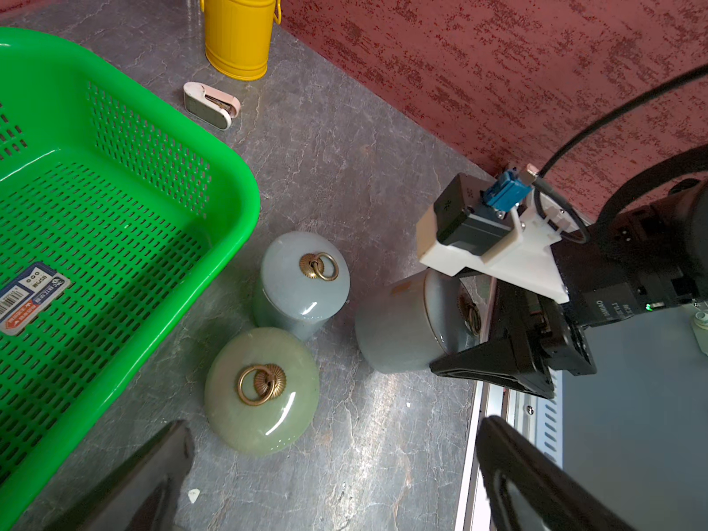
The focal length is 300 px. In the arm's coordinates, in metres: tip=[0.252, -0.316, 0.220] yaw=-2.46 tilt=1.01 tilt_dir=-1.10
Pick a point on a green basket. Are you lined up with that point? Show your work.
Green basket: pixel (65, 172)
Spot straight below the gripper: (275, 436)
Offset right in the image ~ -0.227 m
Offset up in the image ~ 0.227 m
Image right, in the arm's axes = (cos(yaw), sin(yaw)) = (cos(-2.46), sin(-2.46)) = (-0.777, -0.630)
Image up, in the arm's axes = (-sin(yaw), cos(yaw)) = (0.630, -0.777)
Move = offset right * image right + offset up * image up = -0.227 * (-0.777, -0.630) + 0.227 * (0.630, -0.777) = (0.319, -0.033) m
Goal = tip + move = (0.252, -0.316) + (0.319, -0.033) = (0.571, -0.349) m
Length of the move = sqrt(0.319**2 + (-0.033)**2) = 0.321 m
Lined up (within 0.02 m)? 0.321 >= 0.02, so no
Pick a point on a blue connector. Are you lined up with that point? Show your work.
Blue connector: pixel (507, 192)
Spot straight below the gripper: (275, 436)
Offset right in the image ~ 0.085 m
Offset up in the image ~ 0.100 m
Image right, in the arm's axes = (cos(yaw), sin(yaw)) = (cos(-2.46), sin(-2.46)) = (-0.777, -0.630)
Image up, in the arm's axes = (-sin(yaw), cos(yaw)) = (0.630, -0.777)
Move = offset right * image right + offset up * image up = 0.085 * (-0.777, -0.630) + 0.100 * (0.630, -0.777) = (-0.003, -0.131) m
Goal = tip + move = (0.252, -0.316) + (-0.003, -0.131) = (0.249, -0.447) m
Length of the move = sqrt((-0.003)**2 + (-0.131)**2) = 0.131 m
Lined up (within 0.02 m)? 0.131 >= 0.02, so no
